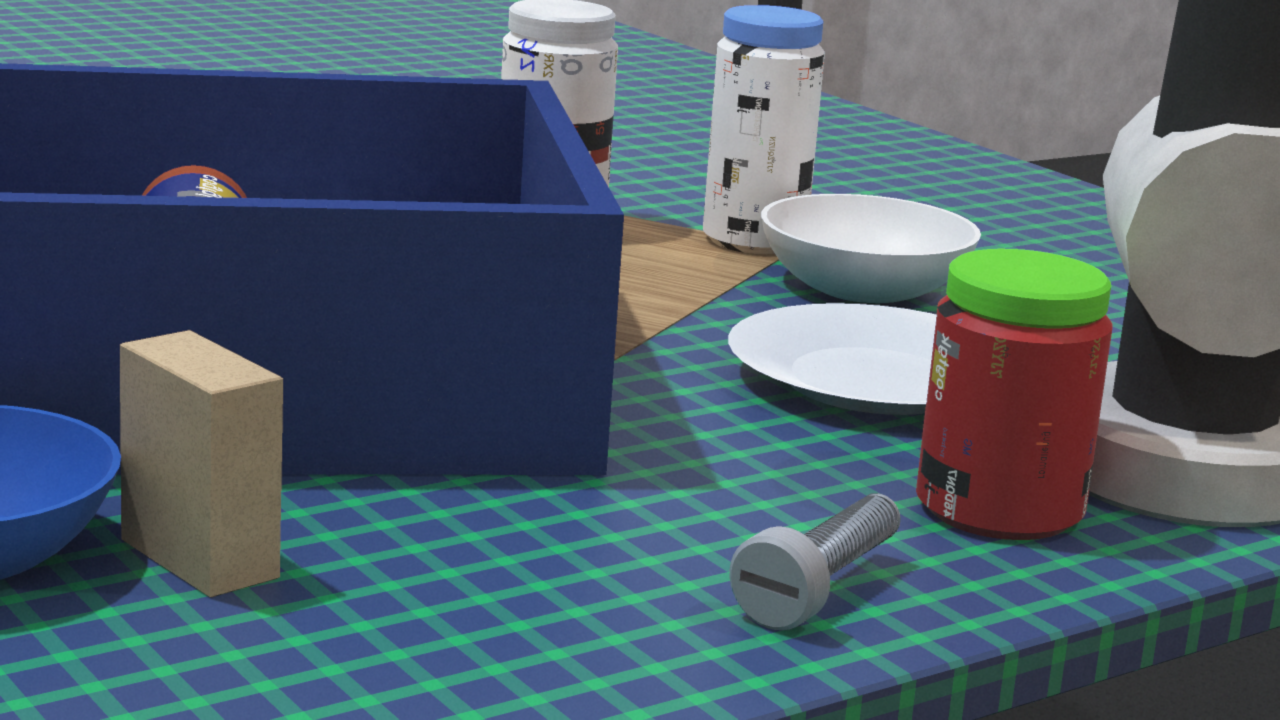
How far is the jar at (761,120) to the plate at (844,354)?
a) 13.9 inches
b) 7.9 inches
b) 7.9 inches
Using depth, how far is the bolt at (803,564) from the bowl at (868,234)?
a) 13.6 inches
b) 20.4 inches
b) 20.4 inches
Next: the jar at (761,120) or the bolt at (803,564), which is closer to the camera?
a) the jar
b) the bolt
b) the bolt
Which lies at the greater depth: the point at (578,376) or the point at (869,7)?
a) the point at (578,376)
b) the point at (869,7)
b) the point at (869,7)
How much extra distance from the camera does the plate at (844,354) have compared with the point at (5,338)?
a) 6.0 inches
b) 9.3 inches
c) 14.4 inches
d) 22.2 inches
b) 9.3 inches
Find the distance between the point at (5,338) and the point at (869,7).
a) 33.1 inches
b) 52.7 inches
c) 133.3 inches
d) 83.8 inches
c) 133.3 inches
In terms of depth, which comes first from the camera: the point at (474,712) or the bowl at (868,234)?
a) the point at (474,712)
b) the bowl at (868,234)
a) the point at (474,712)
